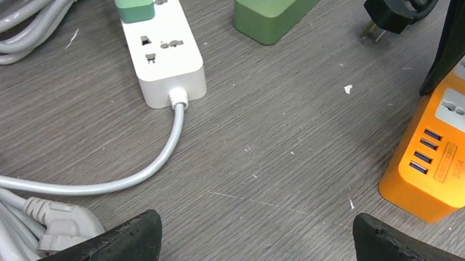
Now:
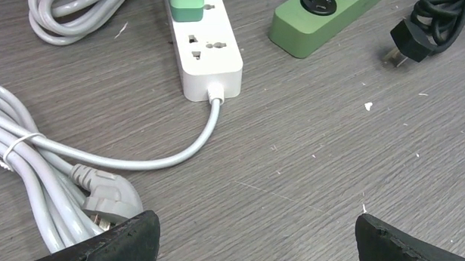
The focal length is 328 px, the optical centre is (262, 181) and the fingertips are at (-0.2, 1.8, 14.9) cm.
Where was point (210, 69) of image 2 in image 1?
[166, 72]
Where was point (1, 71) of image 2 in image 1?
out of view
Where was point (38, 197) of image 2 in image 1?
out of view
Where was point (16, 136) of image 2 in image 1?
out of view
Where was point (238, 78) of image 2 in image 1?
[201, 77]
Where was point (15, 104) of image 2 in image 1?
out of view
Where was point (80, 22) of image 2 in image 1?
[24, 35]
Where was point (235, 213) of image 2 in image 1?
[211, 227]
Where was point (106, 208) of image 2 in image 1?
[61, 246]
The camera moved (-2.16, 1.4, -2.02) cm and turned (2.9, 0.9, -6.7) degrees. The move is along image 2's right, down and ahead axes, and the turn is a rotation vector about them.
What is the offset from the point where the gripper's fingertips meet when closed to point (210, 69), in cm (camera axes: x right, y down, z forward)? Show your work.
In image 1: (166, 72)
Lens distortion: small
With the camera's turn undone = (166, 72) rotated by (-2.9, -0.9, 6.7) degrees = (174, 79)
Shift in x = 174 - 210 = -36 px
Pixels from centre = 174 - 262 = -88 px
Depth = (focal length × move right - pixels from centre × move ahead) / shift = (328 × (-2.16) - (-88) × (-2.02)) / (-36) = (-708.48 - 177.76) / (-36) = -886.24 / (-36) = 24.6 cm
Right of the camera = (x - centre x) × depth / focal length = (210 - 262) × 24.6 / 328 = -3.9 cm
Down from the camera = (y - centre y) × depth / focal length = (69 - 181) × 24.6 / 328 = -8.4 cm
From the fingertips = (right, down, depth) - fingertips = (-3.9, -8.4, 24.6) - (-0.2, 1.8, 14.9) = (-3.7, -10.2, 9.7) cm
Between the fingers? no
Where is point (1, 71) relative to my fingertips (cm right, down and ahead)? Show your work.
In image 1: out of view, so can't triangulate
Depth ≈ 26.2 cm
Right of the camera ≈ -21.2 cm
Down from the camera ≈ -9.0 cm
From the fingertips = (right, down, depth) - fingertips = (-21.2, -9.0, 26.2) - (-0.2, 1.8, 14.9) = (-21.0, -10.8, 11.3) cm
Between the fingers? no
